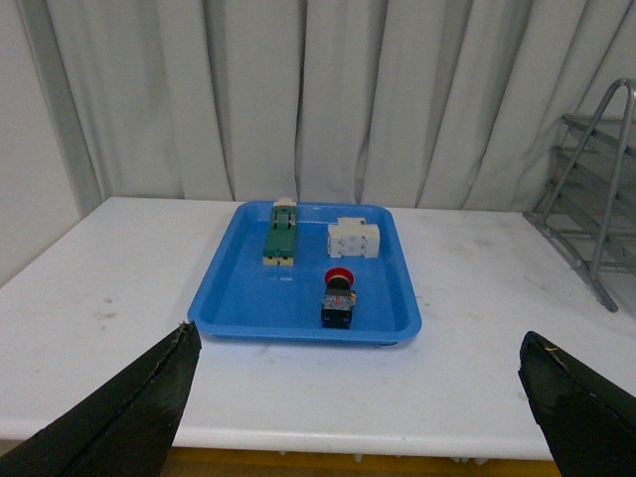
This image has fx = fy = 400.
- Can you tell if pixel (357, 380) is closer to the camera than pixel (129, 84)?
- Yes
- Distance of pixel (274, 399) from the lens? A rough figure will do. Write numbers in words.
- Three hundred eighty-nine millimetres
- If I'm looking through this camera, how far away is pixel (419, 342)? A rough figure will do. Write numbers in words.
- Four hundred sixty-one millimetres
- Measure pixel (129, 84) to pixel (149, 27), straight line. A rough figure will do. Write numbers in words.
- Ninety-seven millimetres
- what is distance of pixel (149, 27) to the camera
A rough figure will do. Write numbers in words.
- Five hundred eighty-six millimetres
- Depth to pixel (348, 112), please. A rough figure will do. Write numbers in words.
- Six hundred thirty-nine millimetres
